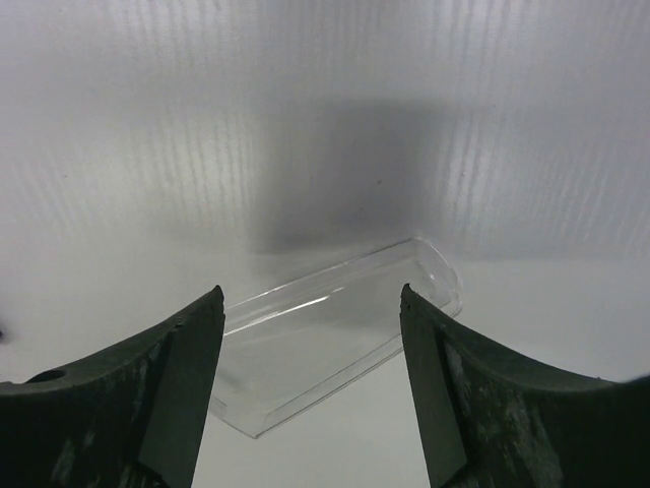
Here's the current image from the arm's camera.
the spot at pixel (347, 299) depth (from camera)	0.179 meters.
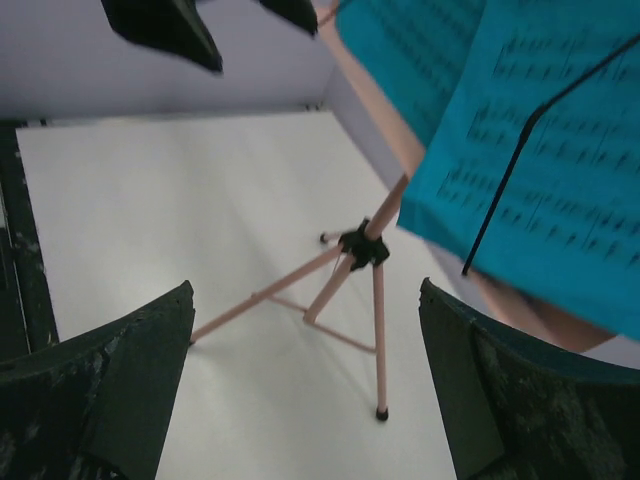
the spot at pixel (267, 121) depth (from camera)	0.959 meters.
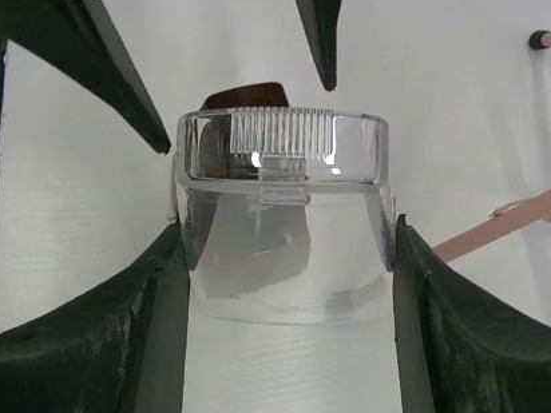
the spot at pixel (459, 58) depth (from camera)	0.504 meters.
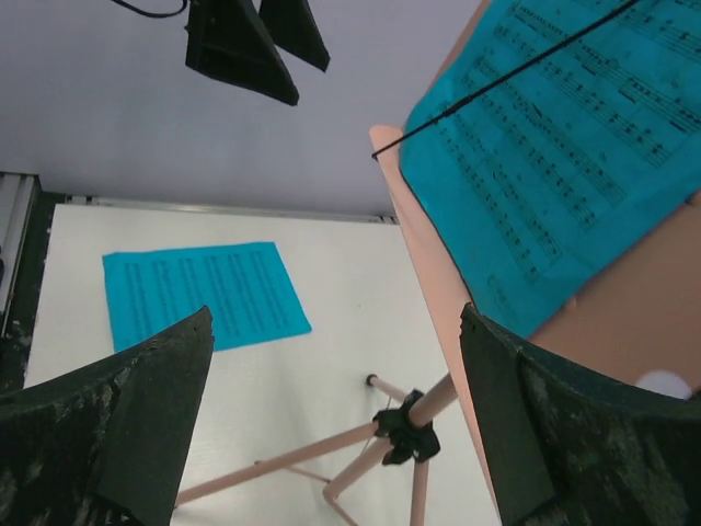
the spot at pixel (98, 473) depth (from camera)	0.082 meters.
